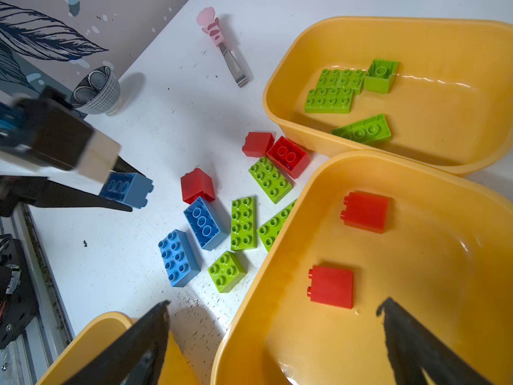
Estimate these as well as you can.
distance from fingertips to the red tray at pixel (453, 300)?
About 184 mm.
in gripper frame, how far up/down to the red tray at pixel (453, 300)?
78 mm down.
